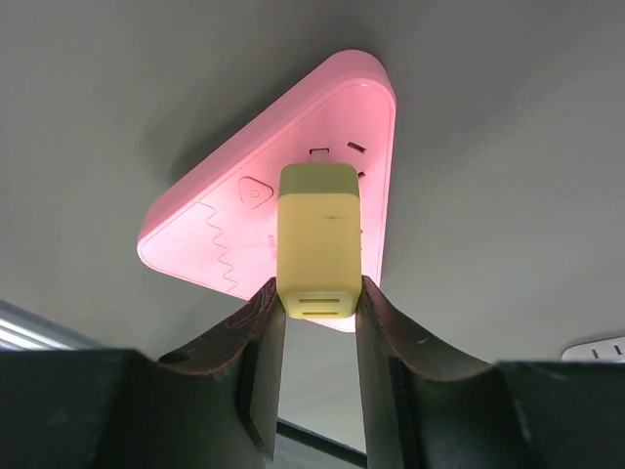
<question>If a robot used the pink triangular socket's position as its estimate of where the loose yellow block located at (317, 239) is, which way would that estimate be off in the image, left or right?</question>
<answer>Left</answer>
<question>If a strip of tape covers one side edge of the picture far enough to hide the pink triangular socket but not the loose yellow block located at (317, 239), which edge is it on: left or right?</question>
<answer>Left</answer>
